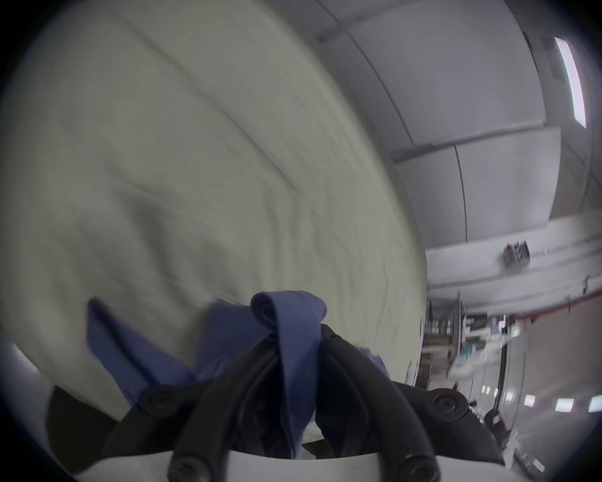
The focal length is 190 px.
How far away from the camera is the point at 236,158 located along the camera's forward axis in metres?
0.228

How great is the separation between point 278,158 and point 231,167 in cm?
9.2

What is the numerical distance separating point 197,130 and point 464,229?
7.167 ft

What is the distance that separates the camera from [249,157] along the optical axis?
24.5 centimetres

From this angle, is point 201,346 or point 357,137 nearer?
point 201,346

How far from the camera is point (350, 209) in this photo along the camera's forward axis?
449 millimetres

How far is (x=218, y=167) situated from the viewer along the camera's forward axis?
0.208 metres

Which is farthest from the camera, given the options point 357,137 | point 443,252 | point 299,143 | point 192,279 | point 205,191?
point 443,252

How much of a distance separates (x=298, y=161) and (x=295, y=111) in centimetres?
12.7

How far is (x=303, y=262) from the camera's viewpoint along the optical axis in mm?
297

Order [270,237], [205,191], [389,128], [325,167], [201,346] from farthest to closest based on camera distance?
[389,128] > [325,167] > [270,237] > [205,191] > [201,346]

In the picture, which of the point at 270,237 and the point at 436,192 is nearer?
the point at 270,237

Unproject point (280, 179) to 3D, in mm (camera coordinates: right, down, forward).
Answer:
(-31, -96, 285)

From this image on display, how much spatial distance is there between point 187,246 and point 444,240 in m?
2.240

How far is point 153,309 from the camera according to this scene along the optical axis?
13.2cm

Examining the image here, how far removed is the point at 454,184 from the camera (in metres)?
1.172

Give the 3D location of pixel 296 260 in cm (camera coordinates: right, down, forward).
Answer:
(-0.7, 3.0, 28.5)

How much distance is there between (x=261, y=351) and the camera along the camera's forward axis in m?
0.076

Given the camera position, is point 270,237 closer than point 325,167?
Yes

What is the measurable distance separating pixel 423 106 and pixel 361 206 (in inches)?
41.61

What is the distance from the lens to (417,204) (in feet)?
4.848

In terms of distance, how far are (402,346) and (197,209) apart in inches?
36.01

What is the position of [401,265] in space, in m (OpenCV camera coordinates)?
(0.445, 0.108, 0.769)
